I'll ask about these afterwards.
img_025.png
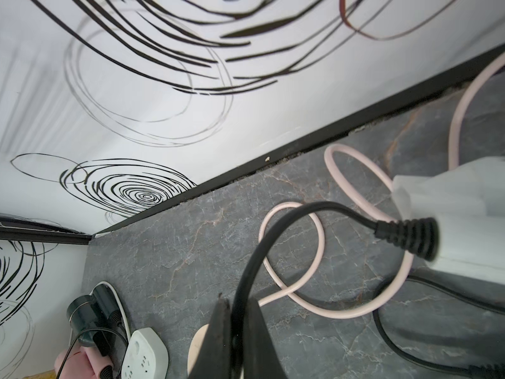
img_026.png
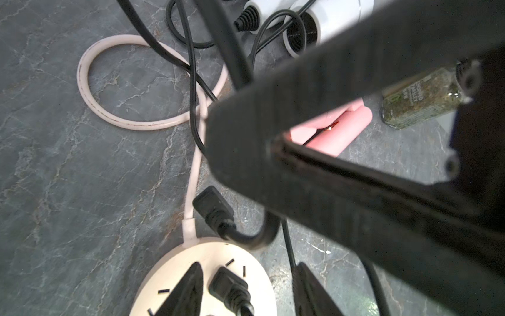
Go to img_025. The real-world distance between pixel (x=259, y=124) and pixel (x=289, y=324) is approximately twenty-six centimetres.
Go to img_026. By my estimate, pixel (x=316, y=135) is twenty-three centimetres from the camera.
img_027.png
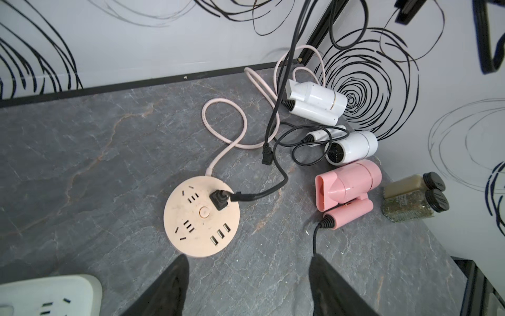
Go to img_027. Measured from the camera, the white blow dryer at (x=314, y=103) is forty-four centimetres away.
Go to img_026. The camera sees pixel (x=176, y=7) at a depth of twenty-two centimetres.
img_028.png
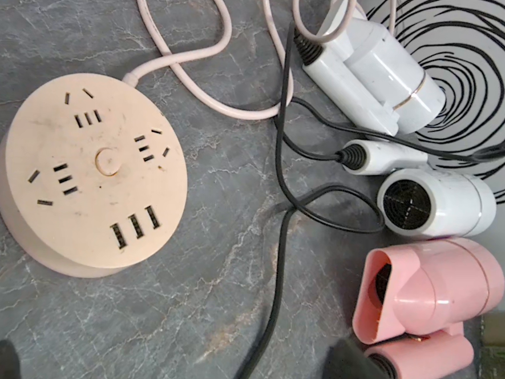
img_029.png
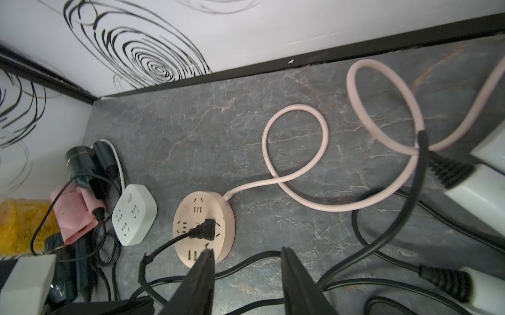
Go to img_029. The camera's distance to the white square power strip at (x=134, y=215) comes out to thirty-five centimetres.
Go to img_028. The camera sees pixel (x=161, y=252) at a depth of twenty-five centimetres.
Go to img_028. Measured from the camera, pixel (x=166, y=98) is twenty-nine centimetres away.
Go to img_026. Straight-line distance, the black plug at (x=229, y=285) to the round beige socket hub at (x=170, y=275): four centimetres.
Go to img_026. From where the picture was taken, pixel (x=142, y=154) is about seventeen centimetres away.
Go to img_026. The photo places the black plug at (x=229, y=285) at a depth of fourteen centimetres.
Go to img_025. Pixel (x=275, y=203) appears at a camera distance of thirty-three centimetres.
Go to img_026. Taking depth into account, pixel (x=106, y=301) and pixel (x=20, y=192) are ten centimetres apart.
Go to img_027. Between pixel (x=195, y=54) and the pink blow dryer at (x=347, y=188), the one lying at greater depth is pixel (x=195, y=54).
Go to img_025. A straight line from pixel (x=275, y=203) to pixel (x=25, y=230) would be eighty centimetres long.
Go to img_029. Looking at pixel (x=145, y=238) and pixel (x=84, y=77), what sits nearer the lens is pixel (x=145, y=238).
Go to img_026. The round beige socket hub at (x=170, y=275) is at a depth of fourteen centimetres.
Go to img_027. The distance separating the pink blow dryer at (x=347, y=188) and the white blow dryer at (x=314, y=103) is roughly twenty-one centimetres.
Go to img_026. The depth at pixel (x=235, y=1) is twenty-six centimetres.
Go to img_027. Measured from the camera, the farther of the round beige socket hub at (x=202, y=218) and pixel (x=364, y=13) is pixel (x=364, y=13).
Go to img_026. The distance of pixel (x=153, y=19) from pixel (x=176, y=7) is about three centimetres.
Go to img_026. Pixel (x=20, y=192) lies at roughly fourteen centimetres from the camera.
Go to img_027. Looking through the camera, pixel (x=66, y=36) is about twenty-seven centimetres away.
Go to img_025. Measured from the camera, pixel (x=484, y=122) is twenty-two centimetres away.
